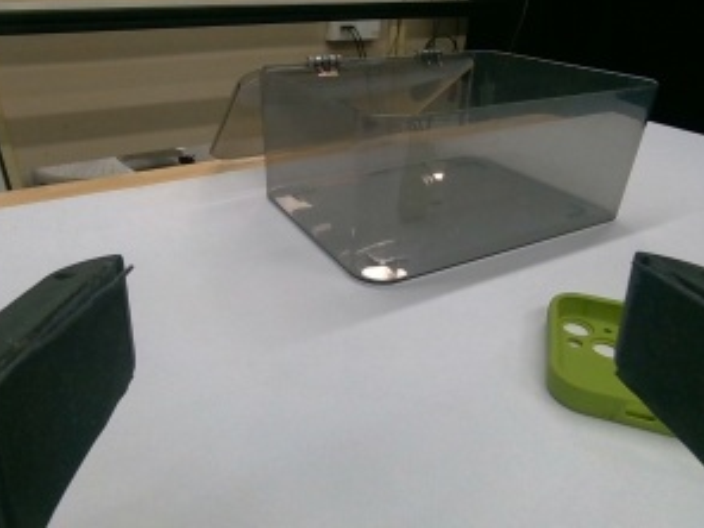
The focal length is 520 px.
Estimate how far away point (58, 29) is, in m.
0.97
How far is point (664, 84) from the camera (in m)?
1.27
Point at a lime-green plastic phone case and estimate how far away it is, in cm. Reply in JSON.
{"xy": [588, 388], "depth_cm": 20.9}
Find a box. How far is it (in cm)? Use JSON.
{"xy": [448, 158], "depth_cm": 27.6}
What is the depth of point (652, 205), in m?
0.40
